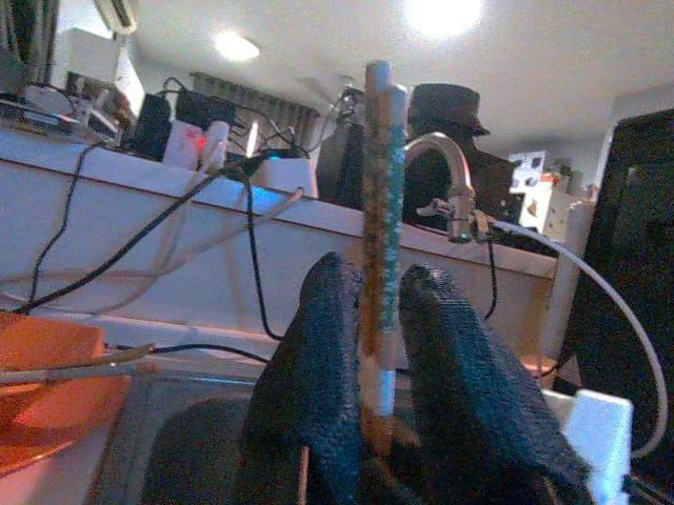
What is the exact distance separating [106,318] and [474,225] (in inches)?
17.22

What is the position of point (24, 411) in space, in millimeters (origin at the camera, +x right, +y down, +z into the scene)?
(-243, 125, 326)

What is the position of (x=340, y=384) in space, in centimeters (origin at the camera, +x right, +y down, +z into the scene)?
(0.0, 2.0, 6.3)

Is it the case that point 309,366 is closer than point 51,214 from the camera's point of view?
Yes

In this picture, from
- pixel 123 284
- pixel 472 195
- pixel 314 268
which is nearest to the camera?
pixel 314 268

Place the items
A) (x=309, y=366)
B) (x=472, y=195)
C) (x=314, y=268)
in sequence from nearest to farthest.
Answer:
1. (x=309, y=366)
2. (x=314, y=268)
3. (x=472, y=195)

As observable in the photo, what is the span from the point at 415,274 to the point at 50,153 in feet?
1.633

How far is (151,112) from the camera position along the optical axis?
54.9cm

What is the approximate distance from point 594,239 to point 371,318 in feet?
2.039

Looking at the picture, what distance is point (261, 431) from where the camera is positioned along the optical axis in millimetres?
61

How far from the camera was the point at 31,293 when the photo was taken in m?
0.456

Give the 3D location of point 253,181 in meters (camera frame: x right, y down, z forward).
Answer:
(-0.112, -0.092, 0.556)

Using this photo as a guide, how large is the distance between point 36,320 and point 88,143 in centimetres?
19.5

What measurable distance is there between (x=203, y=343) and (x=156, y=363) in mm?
66

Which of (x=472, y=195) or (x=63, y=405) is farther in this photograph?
(x=472, y=195)

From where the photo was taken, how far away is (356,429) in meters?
0.060

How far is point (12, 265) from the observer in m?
0.453

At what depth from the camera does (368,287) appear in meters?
0.087

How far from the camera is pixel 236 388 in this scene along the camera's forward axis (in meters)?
0.490

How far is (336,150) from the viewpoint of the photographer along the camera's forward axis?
0.725 meters

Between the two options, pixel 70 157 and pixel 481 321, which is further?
pixel 70 157

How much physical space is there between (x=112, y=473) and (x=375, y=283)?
1.043 ft

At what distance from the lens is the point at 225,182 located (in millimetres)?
520
